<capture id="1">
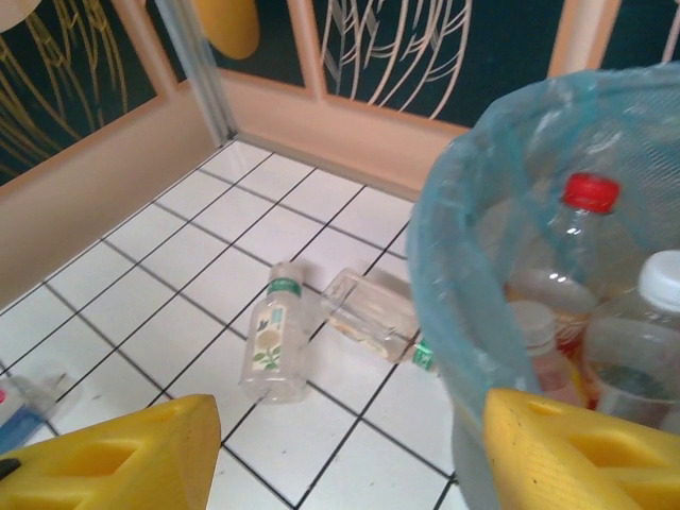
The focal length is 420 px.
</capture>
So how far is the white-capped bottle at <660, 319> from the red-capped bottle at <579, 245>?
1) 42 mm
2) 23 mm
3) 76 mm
3

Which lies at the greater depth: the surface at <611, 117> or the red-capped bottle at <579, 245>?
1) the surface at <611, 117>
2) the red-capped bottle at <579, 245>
2

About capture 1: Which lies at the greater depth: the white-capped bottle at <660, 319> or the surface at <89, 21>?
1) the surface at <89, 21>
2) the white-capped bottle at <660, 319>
1

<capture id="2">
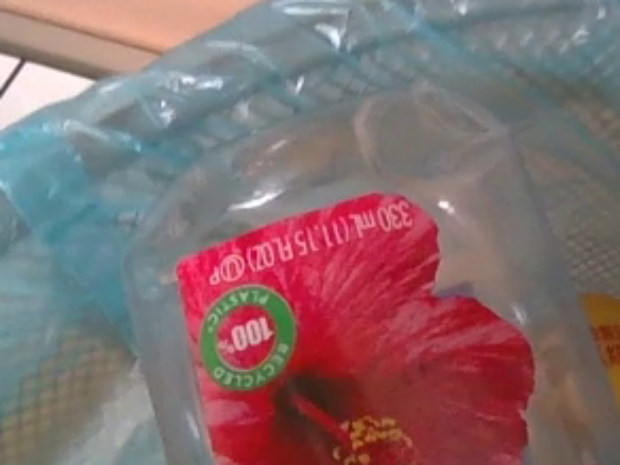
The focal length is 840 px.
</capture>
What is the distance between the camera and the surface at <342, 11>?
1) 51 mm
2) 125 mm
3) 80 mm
2

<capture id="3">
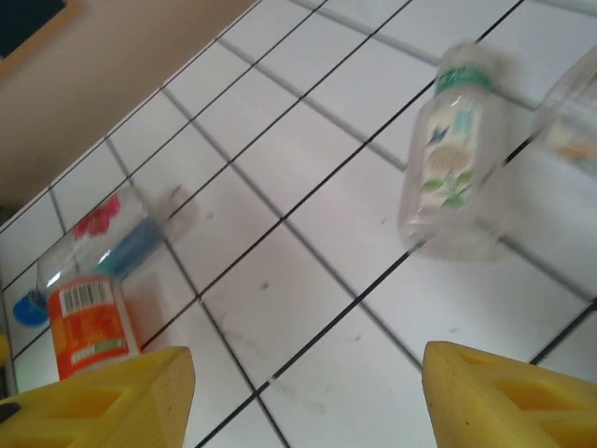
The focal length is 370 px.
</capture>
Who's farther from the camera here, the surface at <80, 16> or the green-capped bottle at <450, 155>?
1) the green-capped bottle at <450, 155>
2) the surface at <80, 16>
2

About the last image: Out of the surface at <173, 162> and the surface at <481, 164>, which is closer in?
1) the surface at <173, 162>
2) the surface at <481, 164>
2

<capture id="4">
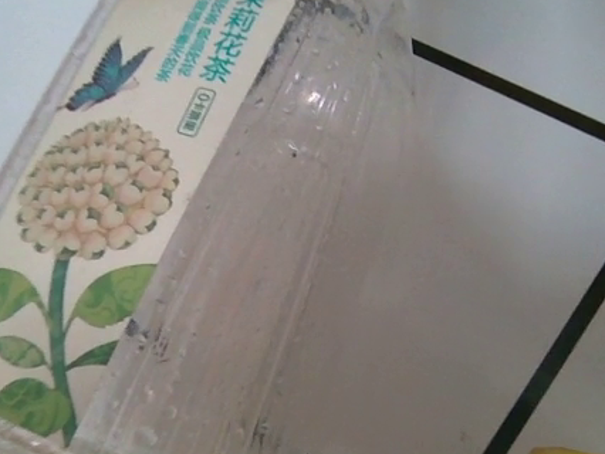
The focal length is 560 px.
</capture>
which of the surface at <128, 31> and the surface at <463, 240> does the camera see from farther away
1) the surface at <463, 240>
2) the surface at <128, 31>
1

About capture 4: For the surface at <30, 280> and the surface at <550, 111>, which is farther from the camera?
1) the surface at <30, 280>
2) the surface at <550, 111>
2

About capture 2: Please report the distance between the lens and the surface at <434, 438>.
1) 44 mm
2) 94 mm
2

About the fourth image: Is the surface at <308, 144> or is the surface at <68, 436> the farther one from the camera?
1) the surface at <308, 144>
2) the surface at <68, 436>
1

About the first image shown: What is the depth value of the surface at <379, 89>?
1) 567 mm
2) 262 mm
1

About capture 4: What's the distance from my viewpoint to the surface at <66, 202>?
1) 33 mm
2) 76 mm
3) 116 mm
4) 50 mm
2

